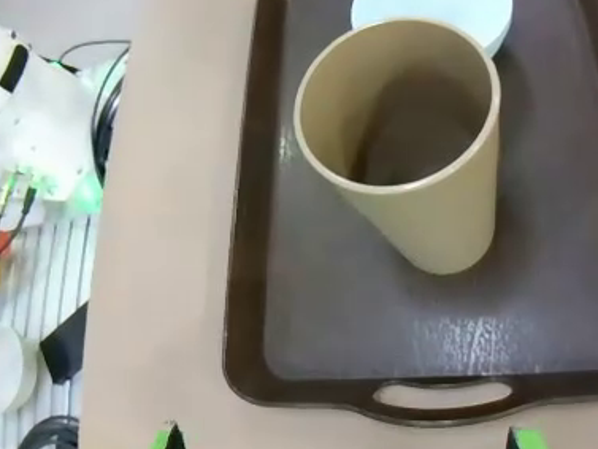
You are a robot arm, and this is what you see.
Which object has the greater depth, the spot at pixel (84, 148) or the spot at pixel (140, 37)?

The spot at pixel (84, 148).

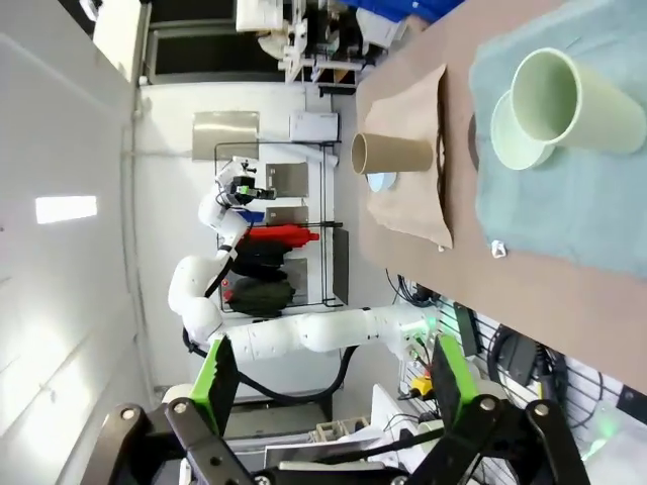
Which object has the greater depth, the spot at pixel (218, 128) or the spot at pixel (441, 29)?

The spot at pixel (218, 128).

